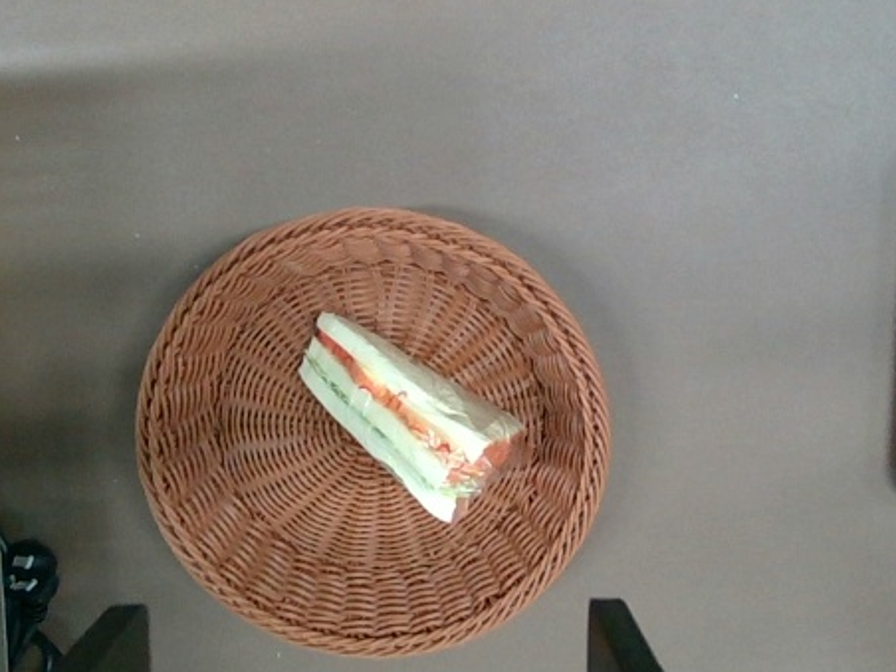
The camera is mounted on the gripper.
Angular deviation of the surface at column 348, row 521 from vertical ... 87 deg
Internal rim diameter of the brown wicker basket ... 27.0 cm
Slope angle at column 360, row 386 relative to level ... 46 deg
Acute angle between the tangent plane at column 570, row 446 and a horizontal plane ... 63 deg
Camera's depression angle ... 77 deg
